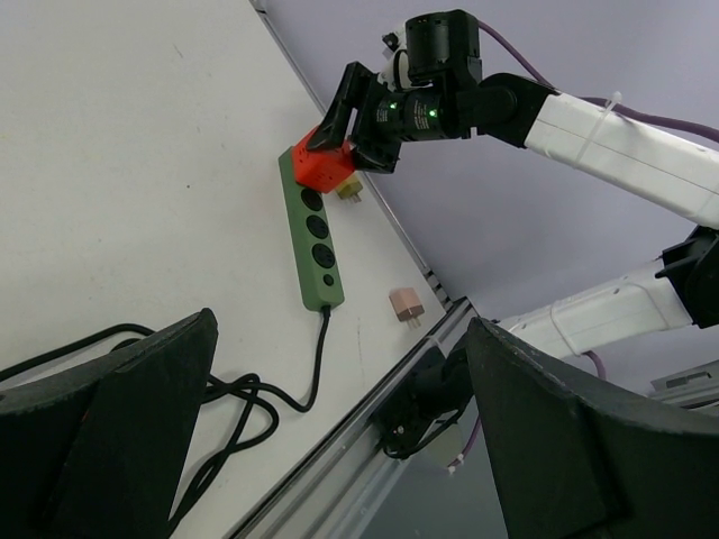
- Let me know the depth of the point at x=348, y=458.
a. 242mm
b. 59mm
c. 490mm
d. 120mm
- c. 490mm
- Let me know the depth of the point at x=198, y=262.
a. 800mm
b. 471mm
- b. 471mm
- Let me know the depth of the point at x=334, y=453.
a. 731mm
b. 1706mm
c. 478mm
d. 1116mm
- c. 478mm
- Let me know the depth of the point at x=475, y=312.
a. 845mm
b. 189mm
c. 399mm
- a. 845mm
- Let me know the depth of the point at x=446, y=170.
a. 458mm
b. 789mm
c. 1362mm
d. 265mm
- b. 789mm
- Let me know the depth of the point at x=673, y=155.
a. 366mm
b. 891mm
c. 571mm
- a. 366mm
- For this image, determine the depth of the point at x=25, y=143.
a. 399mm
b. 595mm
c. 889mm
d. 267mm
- a. 399mm
